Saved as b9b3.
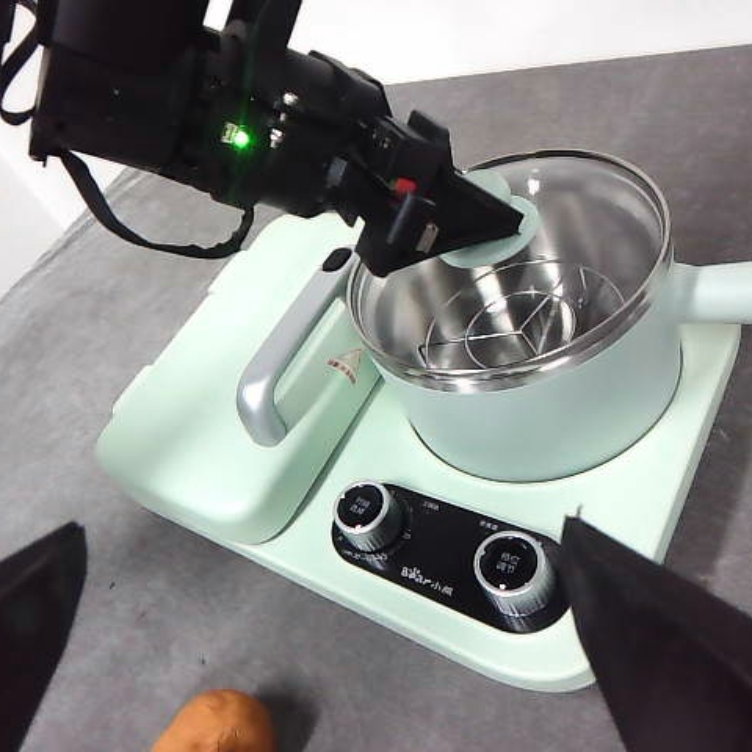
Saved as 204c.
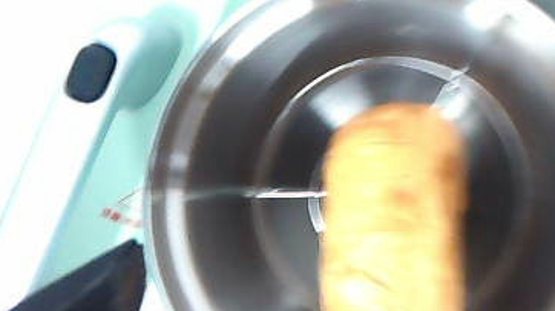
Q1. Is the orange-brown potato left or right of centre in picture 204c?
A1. right

